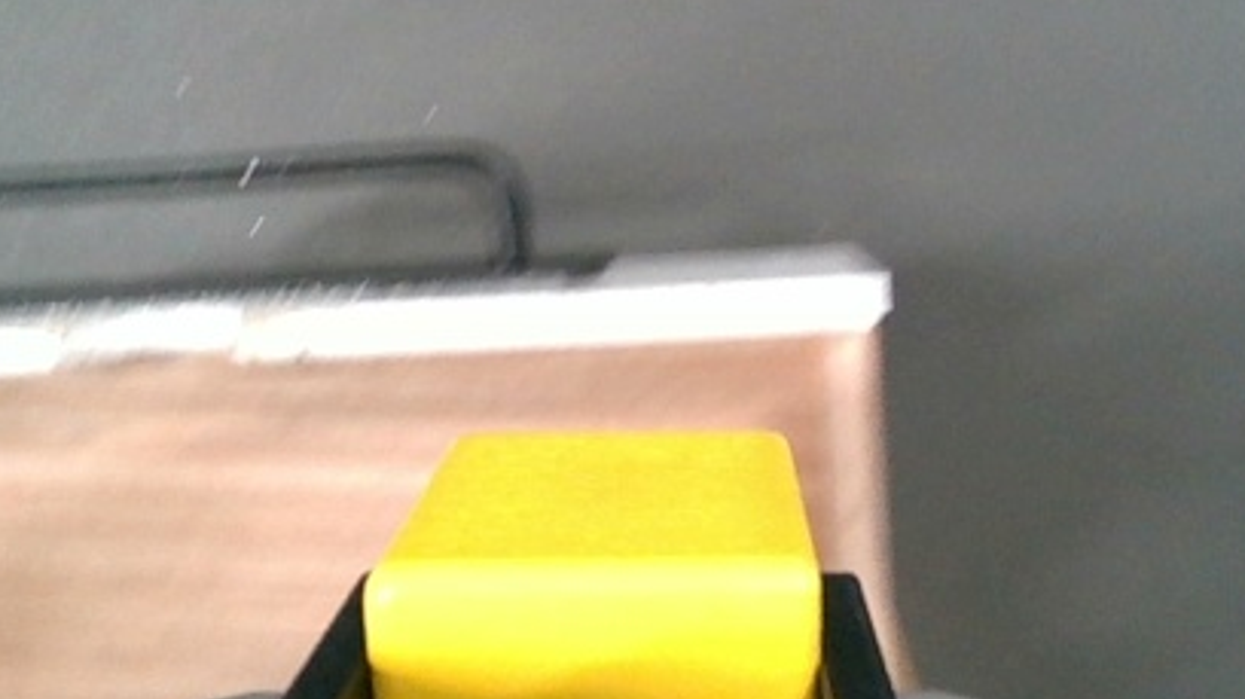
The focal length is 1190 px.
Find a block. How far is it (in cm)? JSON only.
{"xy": [596, 608], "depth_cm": 12.9}
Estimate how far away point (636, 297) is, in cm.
25.3
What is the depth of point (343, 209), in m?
0.436
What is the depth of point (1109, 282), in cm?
43.0
